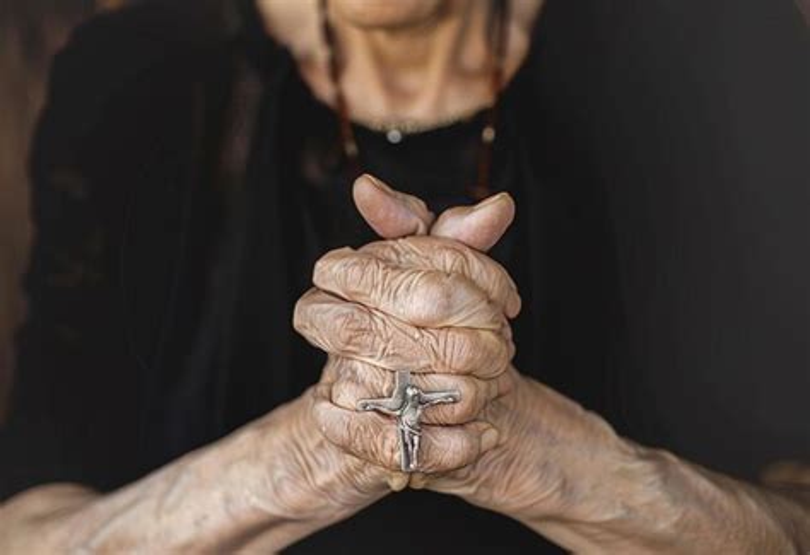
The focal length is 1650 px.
Quick one: depth of the silver crucifix? Use a full sentence.
Answer: The picture puts the silver crucifix at a depth of 663 millimetres.
How far off is the spot at pixel (790, 337) from whoever took this picture? Use a full sentence.
Answer: The picture puts the spot at pixel (790, 337) at a depth of 832 millimetres.
Quick check: how far is the spot at pixel (612, 234) from the silver crucifix seen at (409, 414)? Reply in plain English.
Answer: Straight-line distance, the spot at pixel (612, 234) to the silver crucifix seen at (409, 414): 189 millimetres.
